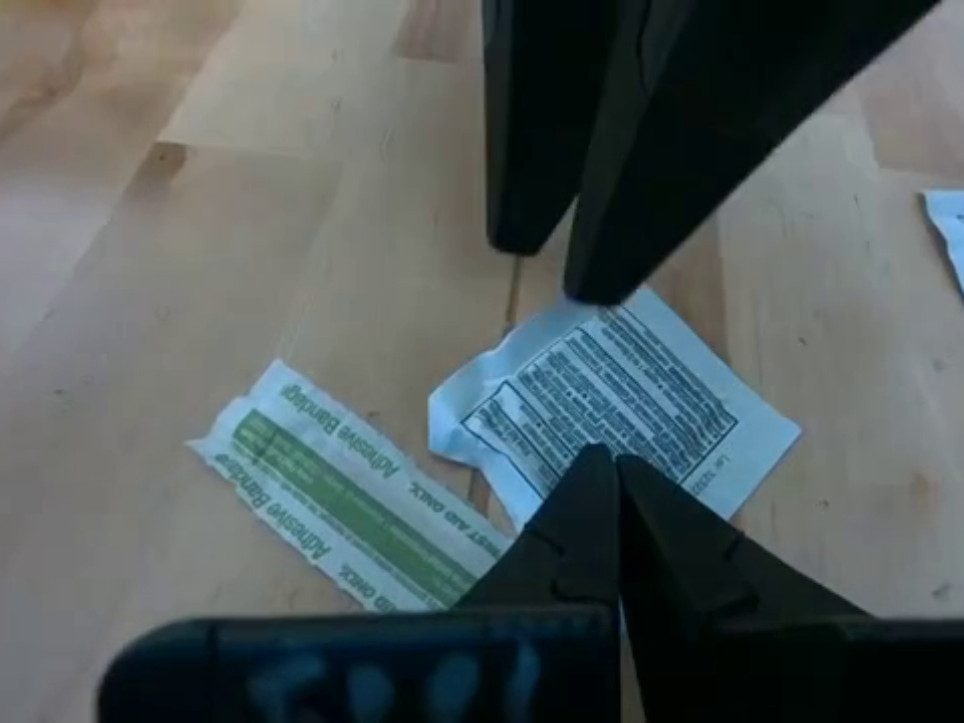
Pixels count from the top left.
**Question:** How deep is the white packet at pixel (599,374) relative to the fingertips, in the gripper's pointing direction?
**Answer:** 19 millimetres

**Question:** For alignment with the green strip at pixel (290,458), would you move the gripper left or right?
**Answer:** left

